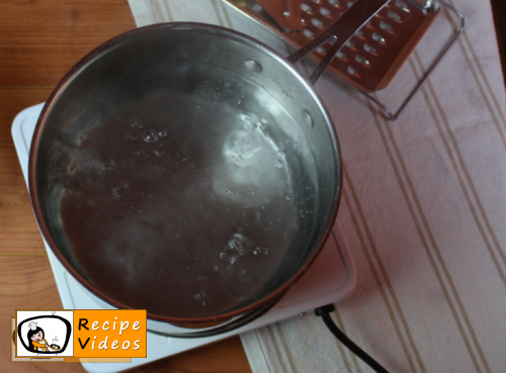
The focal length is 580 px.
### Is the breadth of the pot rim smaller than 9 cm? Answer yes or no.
No.

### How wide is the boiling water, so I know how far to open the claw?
18.4 cm.

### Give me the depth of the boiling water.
42.1 cm.

